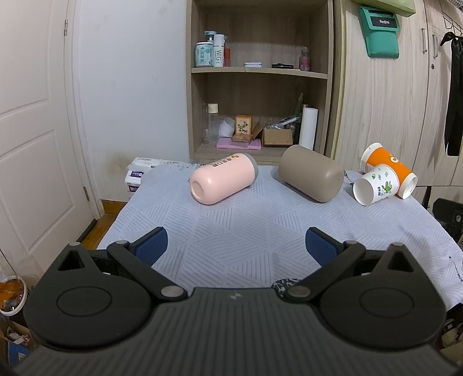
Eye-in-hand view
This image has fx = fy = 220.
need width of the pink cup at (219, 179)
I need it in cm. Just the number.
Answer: 5.8
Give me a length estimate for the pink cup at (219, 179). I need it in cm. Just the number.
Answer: 12.1
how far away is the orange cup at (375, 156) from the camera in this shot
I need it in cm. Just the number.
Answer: 41.1
